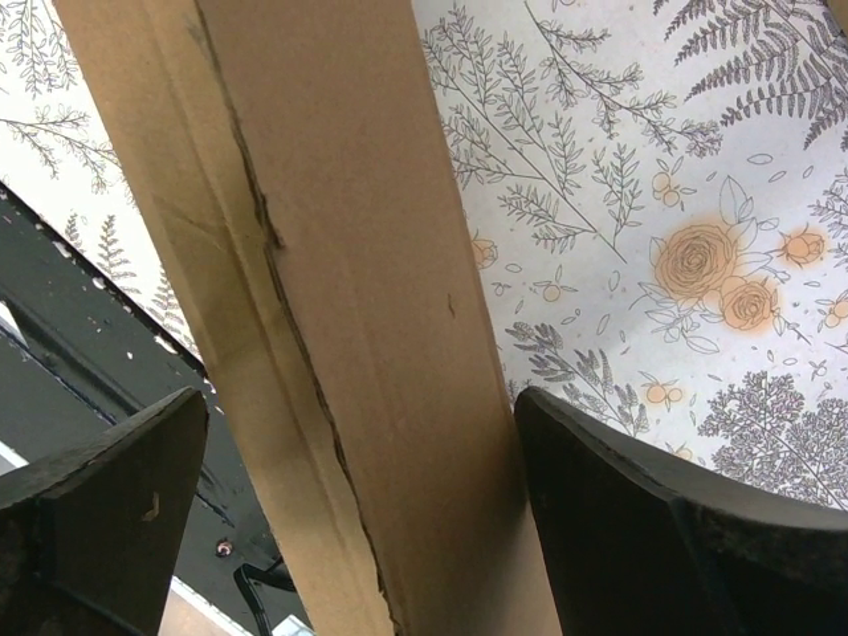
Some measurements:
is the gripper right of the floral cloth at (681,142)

No.

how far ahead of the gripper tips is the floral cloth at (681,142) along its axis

6.7 in.

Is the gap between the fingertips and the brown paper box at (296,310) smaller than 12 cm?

Yes.

